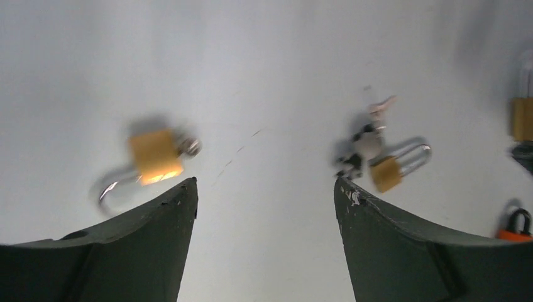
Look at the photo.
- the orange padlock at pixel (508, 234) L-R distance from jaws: Right 11.4 inches.
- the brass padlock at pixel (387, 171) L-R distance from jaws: Right 4.6 inches.
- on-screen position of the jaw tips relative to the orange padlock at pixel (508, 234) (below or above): Above.
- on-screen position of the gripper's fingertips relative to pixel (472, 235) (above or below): Above.
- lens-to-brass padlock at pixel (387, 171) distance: 10.3 inches.
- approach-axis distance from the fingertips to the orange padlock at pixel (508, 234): 1.9 inches.
